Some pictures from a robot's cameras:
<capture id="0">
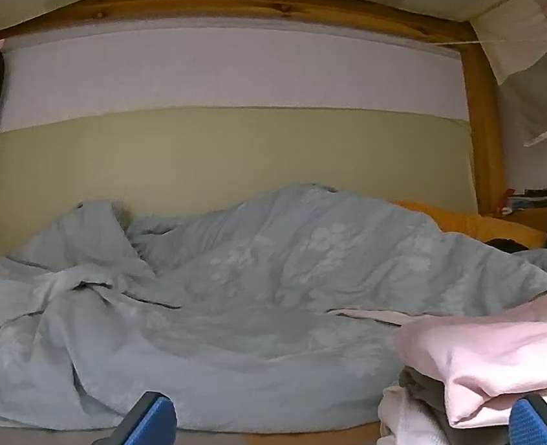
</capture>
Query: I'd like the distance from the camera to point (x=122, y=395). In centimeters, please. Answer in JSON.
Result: {"answer_cm": 37.6}
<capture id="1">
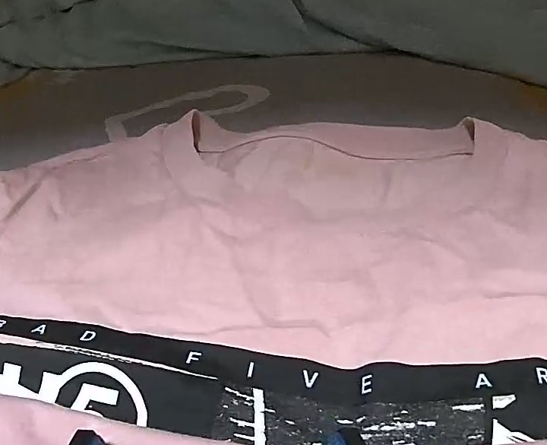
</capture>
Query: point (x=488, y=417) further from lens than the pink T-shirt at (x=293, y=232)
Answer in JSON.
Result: {"answer": false}
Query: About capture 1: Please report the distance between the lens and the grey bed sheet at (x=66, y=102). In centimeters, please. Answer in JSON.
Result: {"answer_cm": 38.5}
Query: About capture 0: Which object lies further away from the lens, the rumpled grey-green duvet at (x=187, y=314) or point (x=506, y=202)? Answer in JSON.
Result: {"answer": "point (x=506, y=202)"}
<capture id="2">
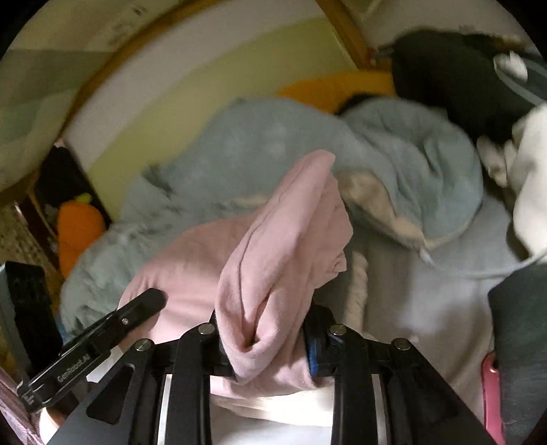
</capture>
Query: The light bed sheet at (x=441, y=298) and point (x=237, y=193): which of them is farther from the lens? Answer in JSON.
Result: {"answer": "point (x=237, y=193)"}
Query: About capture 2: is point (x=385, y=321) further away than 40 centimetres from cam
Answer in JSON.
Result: {"answer": false}
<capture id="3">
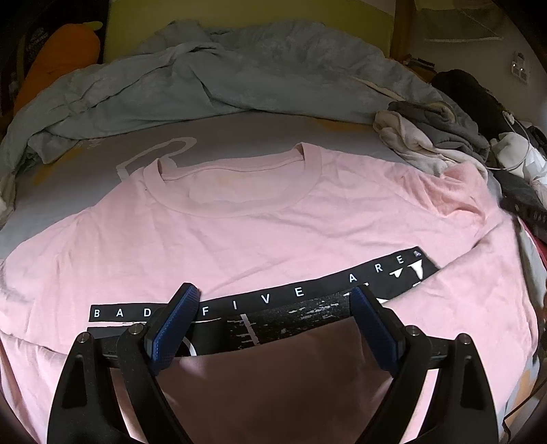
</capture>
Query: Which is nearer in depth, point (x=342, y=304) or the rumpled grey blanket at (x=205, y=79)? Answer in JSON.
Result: {"answer": "point (x=342, y=304)"}
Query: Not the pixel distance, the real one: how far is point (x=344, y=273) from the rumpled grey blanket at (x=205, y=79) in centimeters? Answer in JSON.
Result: {"answer_cm": 40.9}
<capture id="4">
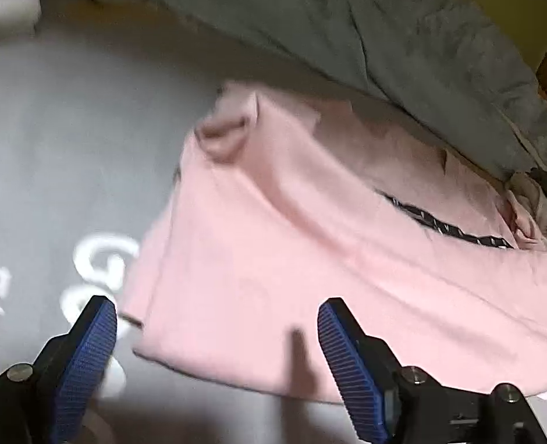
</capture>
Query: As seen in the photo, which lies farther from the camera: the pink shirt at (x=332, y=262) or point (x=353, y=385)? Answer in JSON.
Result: {"answer": "pink shirt at (x=332, y=262)"}
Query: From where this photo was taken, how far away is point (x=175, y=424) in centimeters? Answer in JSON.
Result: {"answer_cm": 10.6}
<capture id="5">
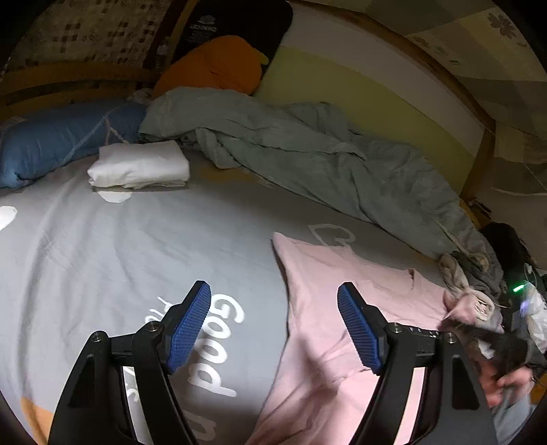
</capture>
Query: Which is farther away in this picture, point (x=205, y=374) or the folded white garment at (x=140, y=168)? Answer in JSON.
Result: {"answer": "folded white garment at (x=140, y=168)"}
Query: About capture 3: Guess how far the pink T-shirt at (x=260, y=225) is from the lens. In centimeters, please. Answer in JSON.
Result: {"answer_cm": 15.1}
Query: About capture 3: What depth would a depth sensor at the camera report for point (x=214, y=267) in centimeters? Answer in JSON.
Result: {"answer_cm": 12.4}
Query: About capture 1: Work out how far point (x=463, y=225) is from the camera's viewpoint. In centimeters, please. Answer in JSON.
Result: {"answer_cm": 17.9}
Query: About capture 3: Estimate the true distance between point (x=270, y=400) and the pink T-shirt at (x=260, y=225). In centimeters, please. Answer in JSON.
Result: {"answer_cm": 11.2}
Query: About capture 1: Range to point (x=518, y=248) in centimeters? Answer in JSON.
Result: {"answer_cm": 16.5}
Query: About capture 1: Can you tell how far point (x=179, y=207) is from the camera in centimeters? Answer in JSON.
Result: {"answer_cm": 20.3}
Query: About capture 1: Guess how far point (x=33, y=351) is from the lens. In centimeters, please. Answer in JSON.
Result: {"answer_cm": 13.6}
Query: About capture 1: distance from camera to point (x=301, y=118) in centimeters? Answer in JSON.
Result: {"answer_cm": 29.9}
